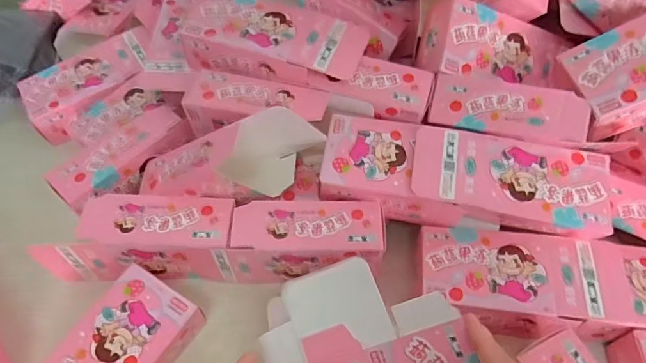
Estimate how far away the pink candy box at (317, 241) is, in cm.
38.1
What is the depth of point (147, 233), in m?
0.361
